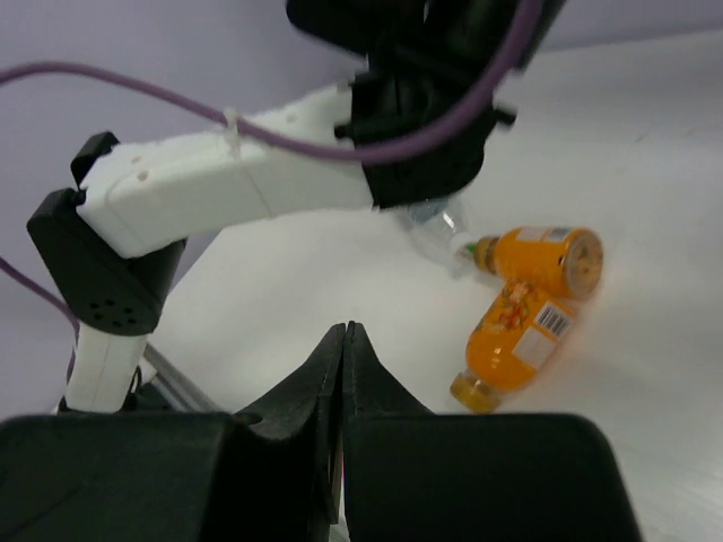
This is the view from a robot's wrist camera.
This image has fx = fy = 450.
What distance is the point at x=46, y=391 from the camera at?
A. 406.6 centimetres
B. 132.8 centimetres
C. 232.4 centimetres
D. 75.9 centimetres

D. 75.9 centimetres

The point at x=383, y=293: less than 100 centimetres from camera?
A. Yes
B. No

A. Yes

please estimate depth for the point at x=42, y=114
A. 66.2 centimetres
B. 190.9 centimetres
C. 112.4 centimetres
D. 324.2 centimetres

A. 66.2 centimetres

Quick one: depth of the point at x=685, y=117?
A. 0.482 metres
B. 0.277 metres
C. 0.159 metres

A. 0.482 metres

